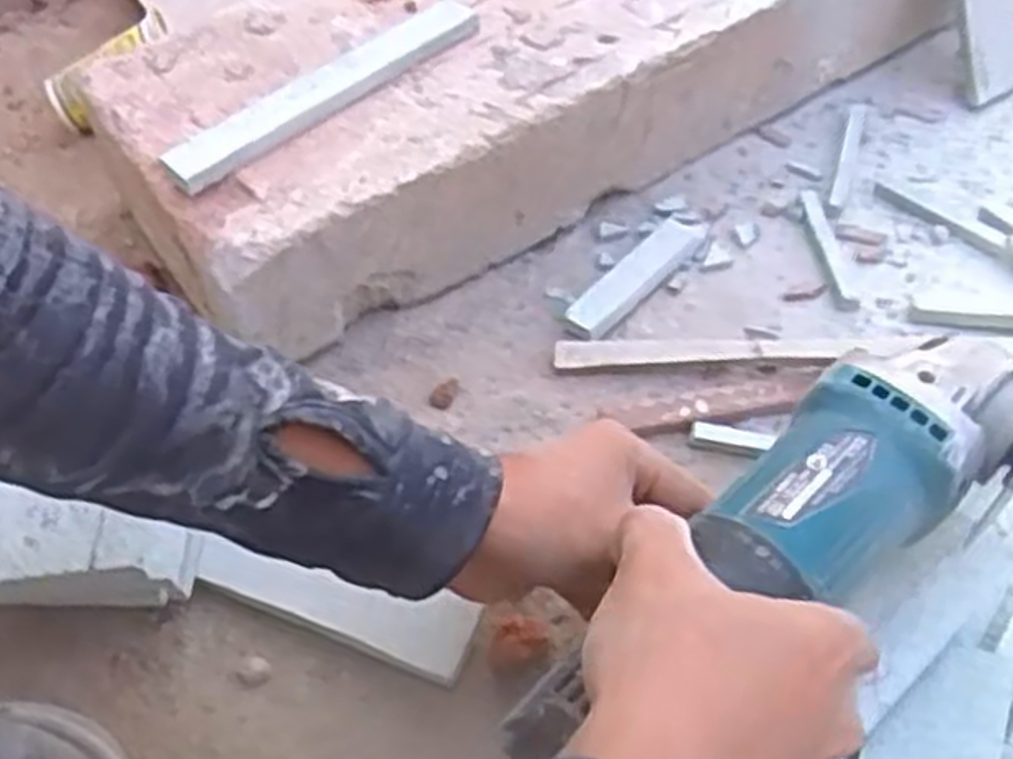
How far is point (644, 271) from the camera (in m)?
0.63
